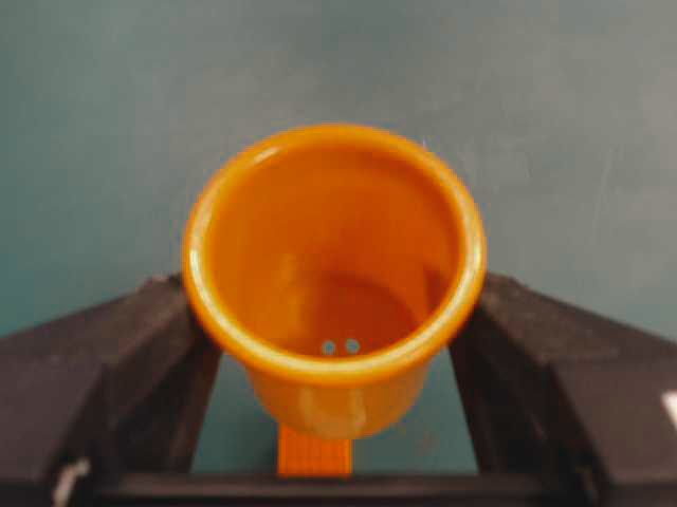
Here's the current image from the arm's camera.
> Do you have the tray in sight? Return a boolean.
False
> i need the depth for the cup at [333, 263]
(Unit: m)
Its depth is about 0.158 metres.
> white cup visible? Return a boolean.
False
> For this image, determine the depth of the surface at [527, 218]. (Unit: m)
Approximately 0.274 metres.
